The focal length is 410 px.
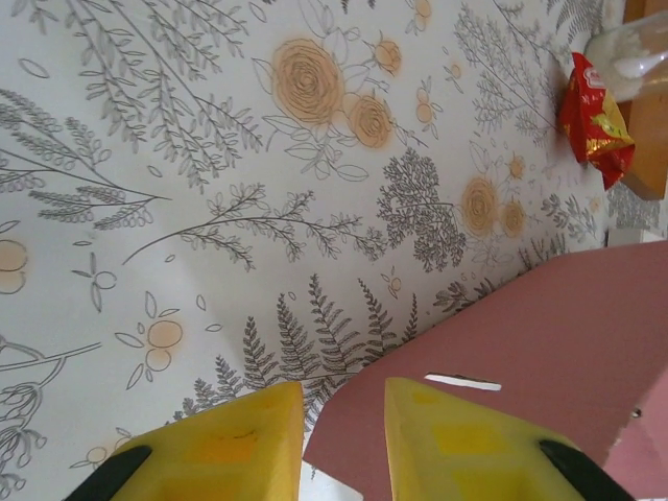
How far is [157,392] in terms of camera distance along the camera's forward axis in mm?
158

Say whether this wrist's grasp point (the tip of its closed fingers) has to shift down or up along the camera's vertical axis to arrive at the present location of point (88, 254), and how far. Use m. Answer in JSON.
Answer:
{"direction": "up", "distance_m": 0.033}

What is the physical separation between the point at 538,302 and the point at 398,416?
0.619 feet

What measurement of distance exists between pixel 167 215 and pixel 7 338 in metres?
0.065

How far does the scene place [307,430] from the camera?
20.1 centimetres

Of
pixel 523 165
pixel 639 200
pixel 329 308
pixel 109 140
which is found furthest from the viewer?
pixel 639 200

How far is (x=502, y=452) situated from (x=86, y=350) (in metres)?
0.141

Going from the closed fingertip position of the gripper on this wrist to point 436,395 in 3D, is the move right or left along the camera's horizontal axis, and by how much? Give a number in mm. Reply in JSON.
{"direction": "right", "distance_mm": 18}

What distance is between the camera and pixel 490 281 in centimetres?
28.8

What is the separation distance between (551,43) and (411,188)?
204 mm

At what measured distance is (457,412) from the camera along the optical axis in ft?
0.240

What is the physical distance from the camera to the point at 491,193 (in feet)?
0.931

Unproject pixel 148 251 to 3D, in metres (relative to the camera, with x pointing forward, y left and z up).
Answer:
(0.155, 0.072, 0.000)

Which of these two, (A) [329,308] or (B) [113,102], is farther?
(A) [329,308]

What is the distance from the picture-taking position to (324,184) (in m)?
0.201

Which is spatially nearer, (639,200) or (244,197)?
(244,197)

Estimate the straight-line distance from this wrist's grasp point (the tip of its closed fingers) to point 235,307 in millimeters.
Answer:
95

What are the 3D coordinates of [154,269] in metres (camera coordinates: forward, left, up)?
(0.156, 0.070, -0.007)

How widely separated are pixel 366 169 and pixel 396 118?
0.122 ft

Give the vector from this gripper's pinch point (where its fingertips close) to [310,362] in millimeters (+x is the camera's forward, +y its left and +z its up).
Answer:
(107, 15, -21)

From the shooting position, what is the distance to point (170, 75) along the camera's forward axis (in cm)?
15.6

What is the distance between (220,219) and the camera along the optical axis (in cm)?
17.1

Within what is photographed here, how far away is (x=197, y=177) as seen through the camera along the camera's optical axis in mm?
164

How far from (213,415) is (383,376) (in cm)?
14.2

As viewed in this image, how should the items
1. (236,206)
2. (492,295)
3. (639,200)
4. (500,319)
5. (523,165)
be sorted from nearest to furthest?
1. (236,206)
2. (500,319)
3. (492,295)
4. (523,165)
5. (639,200)

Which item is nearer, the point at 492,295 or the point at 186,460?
the point at 186,460

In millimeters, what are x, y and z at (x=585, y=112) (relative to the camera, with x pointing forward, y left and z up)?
(310, -190, 107)
